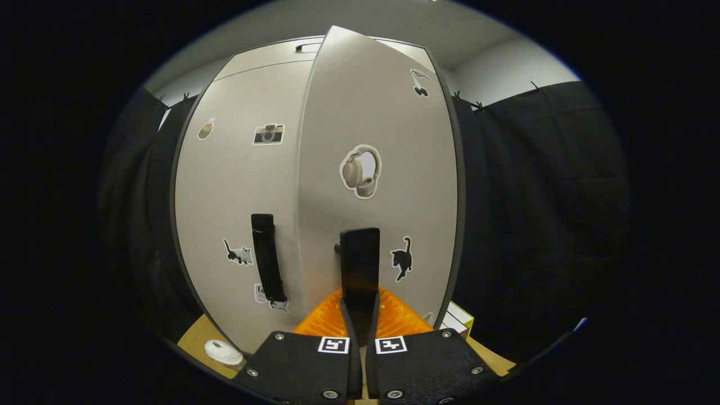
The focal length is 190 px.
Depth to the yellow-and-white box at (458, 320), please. 14.7 cm
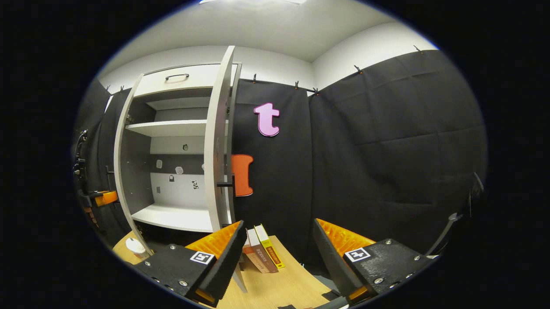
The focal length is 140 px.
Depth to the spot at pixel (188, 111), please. 50.2 cm
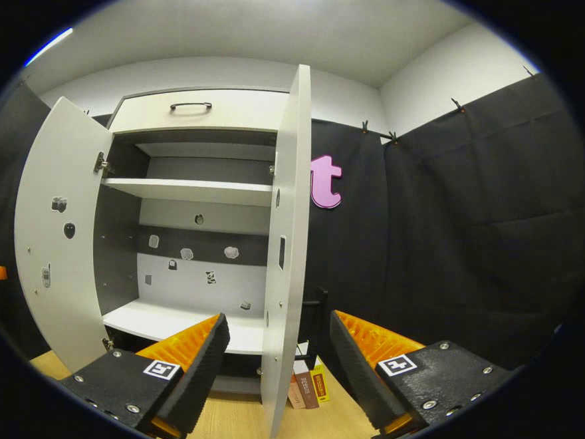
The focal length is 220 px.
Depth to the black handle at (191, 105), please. 33.9 cm
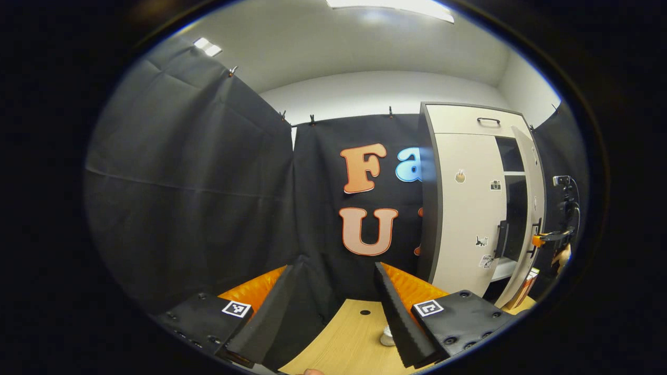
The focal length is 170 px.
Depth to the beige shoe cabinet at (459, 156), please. 44.2 cm
